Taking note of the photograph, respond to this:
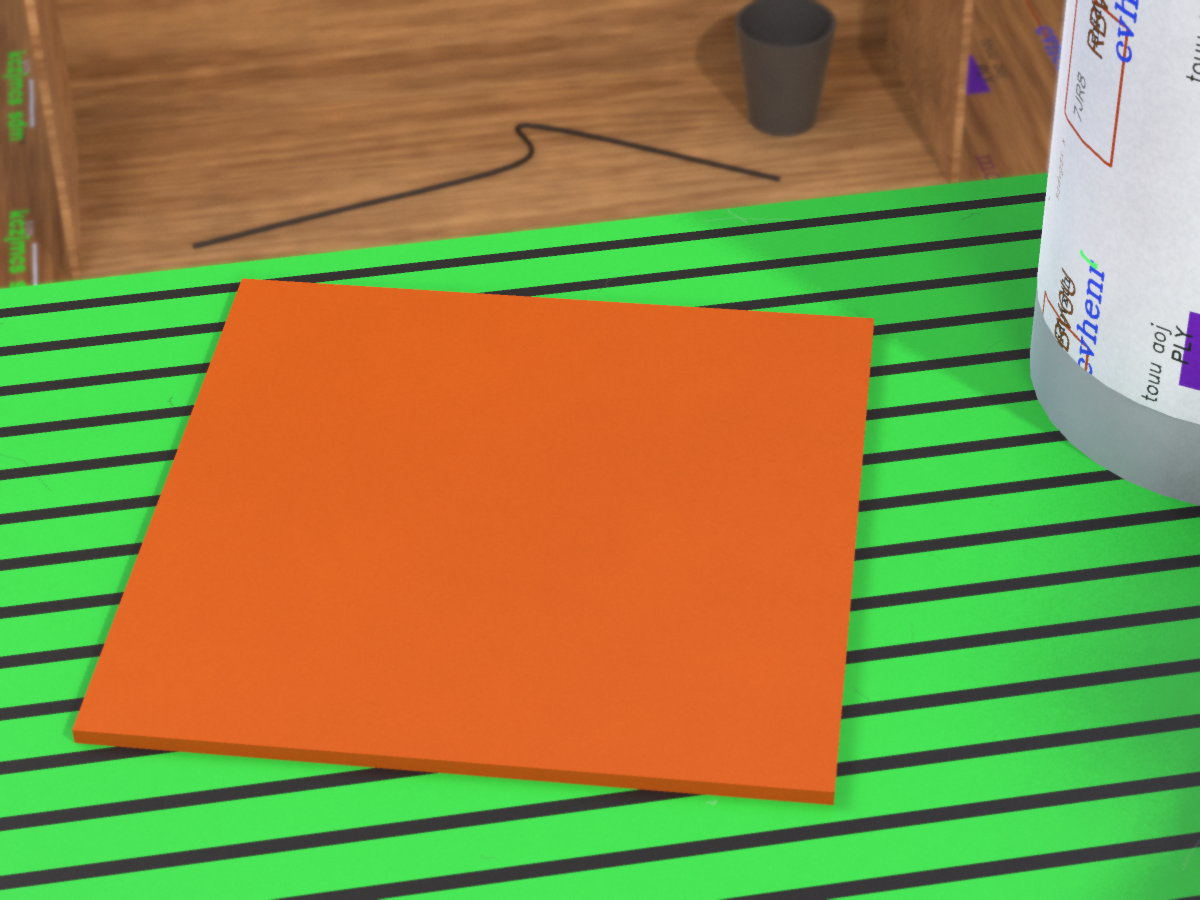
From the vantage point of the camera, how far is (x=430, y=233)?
1.913 meters

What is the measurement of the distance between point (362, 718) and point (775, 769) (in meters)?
0.056

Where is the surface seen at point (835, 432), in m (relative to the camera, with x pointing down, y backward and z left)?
(-0.003, -0.419, -0.036)

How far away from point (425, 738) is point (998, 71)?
5.768 ft

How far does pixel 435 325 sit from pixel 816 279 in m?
0.063

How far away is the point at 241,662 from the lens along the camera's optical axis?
383mm

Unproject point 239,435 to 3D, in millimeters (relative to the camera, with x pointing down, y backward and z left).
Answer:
(-2, -421, 55)

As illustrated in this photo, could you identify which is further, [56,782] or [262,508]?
[262,508]

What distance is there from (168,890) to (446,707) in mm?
46

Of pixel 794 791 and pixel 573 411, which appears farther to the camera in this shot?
pixel 573 411

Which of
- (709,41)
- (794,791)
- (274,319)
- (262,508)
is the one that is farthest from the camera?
(709,41)

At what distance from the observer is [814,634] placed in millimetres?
386

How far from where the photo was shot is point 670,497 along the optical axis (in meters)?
0.408

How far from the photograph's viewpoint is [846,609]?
1.278 ft

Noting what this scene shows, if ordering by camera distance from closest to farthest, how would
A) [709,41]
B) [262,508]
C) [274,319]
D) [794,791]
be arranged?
[794,791], [262,508], [274,319], [709,41]

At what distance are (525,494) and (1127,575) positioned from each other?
0.088 meters

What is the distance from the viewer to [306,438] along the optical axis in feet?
1.379

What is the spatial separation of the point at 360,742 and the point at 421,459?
0.059 meters

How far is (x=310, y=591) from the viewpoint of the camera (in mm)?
394

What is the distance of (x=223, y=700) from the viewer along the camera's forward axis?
1.239 feet

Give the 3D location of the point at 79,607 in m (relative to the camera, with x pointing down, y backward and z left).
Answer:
(0.022, -0.396, 0.074)

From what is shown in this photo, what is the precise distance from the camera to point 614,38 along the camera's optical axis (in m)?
2.045
